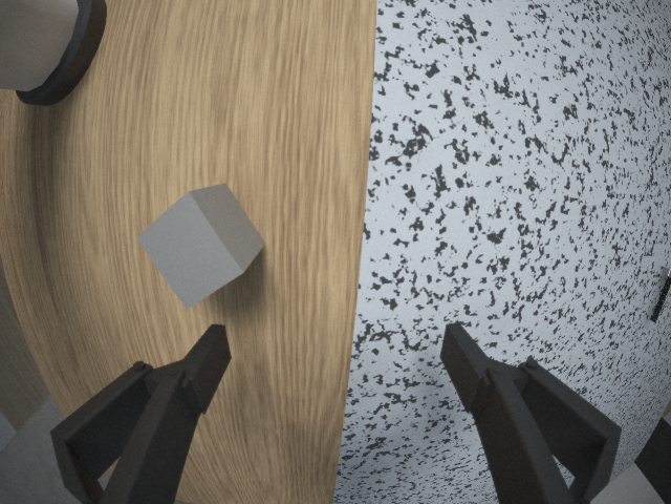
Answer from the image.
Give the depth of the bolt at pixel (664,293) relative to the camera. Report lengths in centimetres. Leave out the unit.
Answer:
16.0
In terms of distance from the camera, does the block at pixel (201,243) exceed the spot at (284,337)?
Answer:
No.
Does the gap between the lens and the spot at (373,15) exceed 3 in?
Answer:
Yes.
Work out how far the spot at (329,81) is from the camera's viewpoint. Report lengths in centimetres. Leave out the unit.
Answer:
12.7
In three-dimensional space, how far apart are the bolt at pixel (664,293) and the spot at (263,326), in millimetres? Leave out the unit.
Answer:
371
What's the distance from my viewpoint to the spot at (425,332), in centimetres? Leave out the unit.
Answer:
16.9
